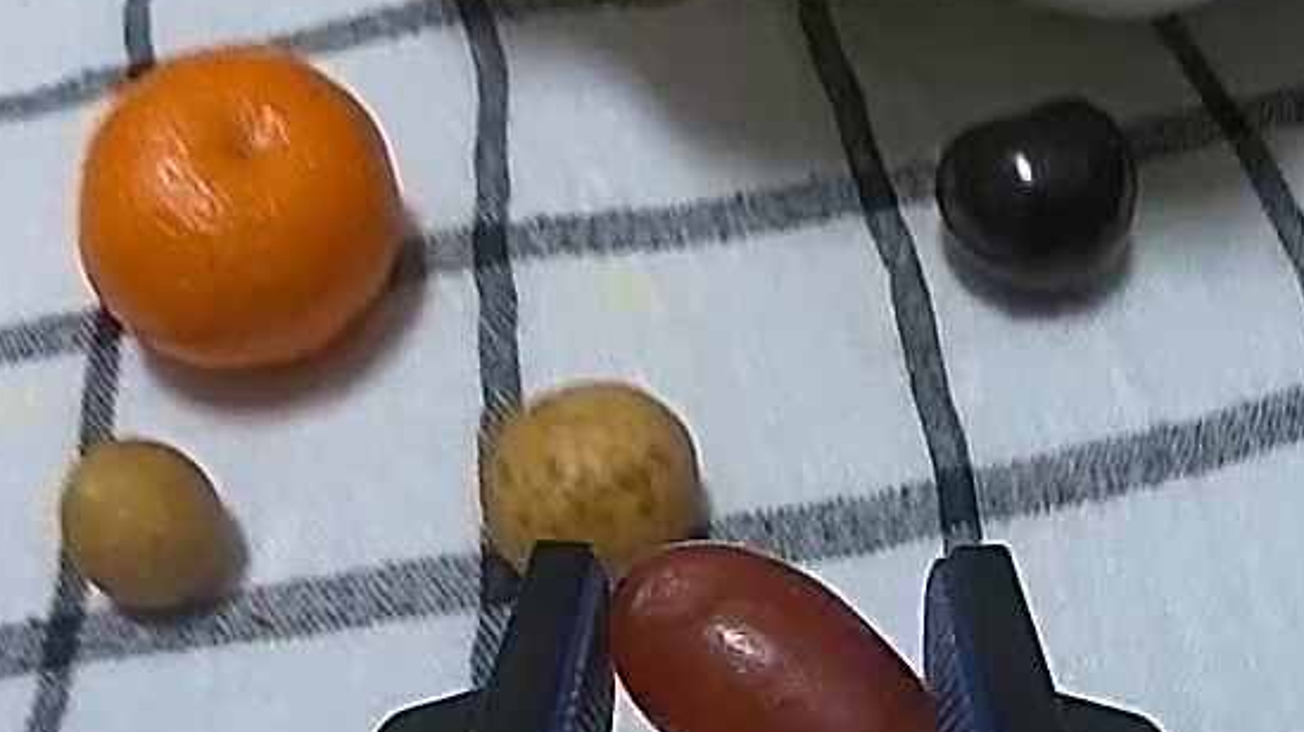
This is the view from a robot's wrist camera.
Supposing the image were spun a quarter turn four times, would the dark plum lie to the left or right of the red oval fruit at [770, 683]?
right
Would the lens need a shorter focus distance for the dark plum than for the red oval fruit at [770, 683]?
no
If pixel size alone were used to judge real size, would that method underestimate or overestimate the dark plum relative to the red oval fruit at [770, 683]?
underestimate
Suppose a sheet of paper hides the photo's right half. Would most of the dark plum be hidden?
yes
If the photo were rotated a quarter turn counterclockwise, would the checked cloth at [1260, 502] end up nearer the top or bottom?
top
